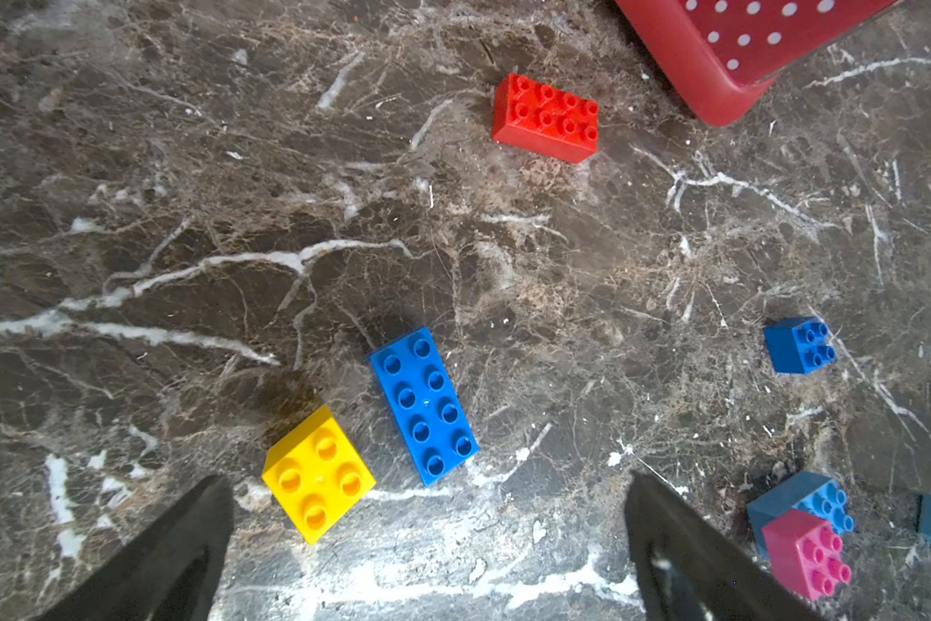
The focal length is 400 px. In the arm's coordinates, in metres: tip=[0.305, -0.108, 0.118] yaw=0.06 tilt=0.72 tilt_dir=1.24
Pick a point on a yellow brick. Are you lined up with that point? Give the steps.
Yellow brick: at (316, 473)
Where the gripper would land if lowered straight down: (359, 423)
Gap right in the image ≈ -0.022 m
Gap up in the image ≈ -0.011 m
Image right, in the arm's axes = (cos(yaw), sin(yaw)) = (cos(0.06), sin(0.06)) = (0.998, 0.060)
Image up, in the arm's axes = (-sin(yaw), cos(yaw)) = (-0.060, 0.998)
Move = gap right × image right + gap up × image up = -0.022 × (0.998, 0.060) + (-0.011) × (-0.060, 0.998) = (-0.021, -0.012) m
Target = tip + move = (0.305, -0.108) + (-0.021, -0.012) = (0.284, -0.120) m
Length of the move = √((-0.021)² + (-0.012)²) = 0.024 m
Lined up (within 0.02 m)? 0.024 ≥ 0.02, so no
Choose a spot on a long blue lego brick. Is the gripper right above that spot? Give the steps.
Long blue lego brick: at (812, 493)
Where the gripper would land if lowered straight down: (359, 423)
Gap right in the image ≈ 0.300 m
Gap up in the image ≈ -0.056 m
Image right, in the arm's axes = (cos(yaw), sin(yaw)) = (cos(0.06), sin(0.06)) = (0.998, 0.060)
Image up, in the arm's axes = (-sin(yaw), cos(yaw)) = (-0.060, 0.998)
Move = gap right × image right + gap up × image up = 0.300 × (0.998, 0.060) + (-0.056) × (-0.060, 0.998) = (0.303, -0.038) m
Target = tip + move = (0.305, -0.108) + (0.303, -0.038) = (0.608, -0.146) m
Length of the move = √(0.303² + (-0.038)²) = 0.305 m
Lined up (within 0.02 m)? 0.305 ≥ 0.02, so no
